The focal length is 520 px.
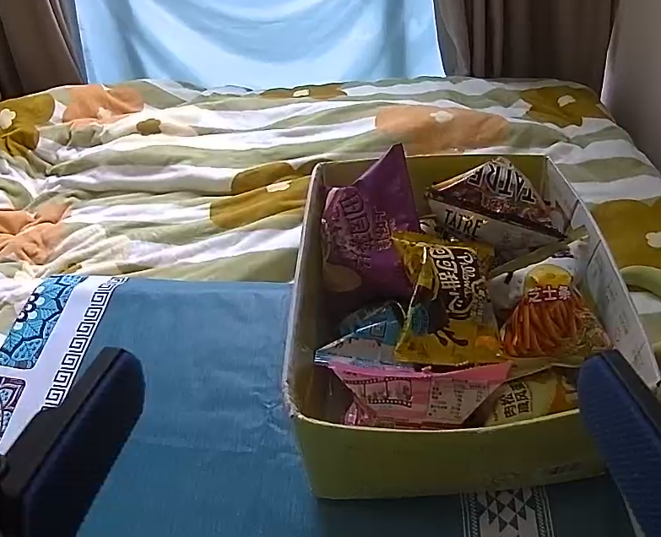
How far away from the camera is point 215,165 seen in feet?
3.712

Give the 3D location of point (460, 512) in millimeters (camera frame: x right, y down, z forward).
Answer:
(98, 193, 363)

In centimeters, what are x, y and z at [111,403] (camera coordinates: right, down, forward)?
(-4.7, 3.0, 10.1)

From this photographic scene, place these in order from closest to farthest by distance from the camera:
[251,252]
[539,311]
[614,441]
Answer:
[614,441] → [539,311] → [251,252]

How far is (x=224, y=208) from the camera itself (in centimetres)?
102.3

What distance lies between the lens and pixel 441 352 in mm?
348

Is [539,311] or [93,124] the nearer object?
[539,311]

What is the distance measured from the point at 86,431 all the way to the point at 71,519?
18 millimetres

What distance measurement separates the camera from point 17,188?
3.768 ft

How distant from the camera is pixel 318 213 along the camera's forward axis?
1.590 feet

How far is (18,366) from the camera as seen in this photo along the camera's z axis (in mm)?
521

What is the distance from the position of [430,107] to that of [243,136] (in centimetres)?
45.5

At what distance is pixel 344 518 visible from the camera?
374mm

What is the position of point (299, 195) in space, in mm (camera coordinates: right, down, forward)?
(-61, -141, 1000)

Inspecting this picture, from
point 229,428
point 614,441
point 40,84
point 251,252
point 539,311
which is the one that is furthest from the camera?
point 40,84

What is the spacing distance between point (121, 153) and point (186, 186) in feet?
0.756

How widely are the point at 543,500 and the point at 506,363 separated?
13.4 cm

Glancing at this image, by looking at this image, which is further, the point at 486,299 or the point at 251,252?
the point at 251,252

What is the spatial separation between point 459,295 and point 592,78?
140.9 centimetres

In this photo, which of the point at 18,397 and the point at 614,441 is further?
the point at 18,397

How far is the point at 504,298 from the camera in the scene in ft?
1.238

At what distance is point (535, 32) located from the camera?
139.7cm

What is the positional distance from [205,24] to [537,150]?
45.40 inches
